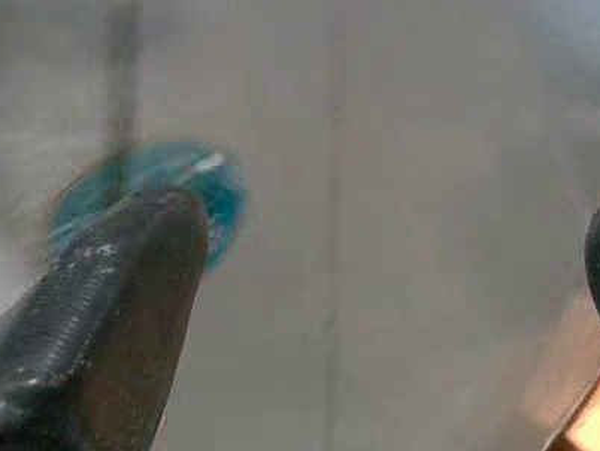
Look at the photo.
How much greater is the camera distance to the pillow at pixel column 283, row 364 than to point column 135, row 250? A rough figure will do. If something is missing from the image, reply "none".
none
Please tell me the depth of the round blue sticker as seen from the camera. A rough figure will do. If something is missing from the image, reply "none".
Roughly 24 cm.
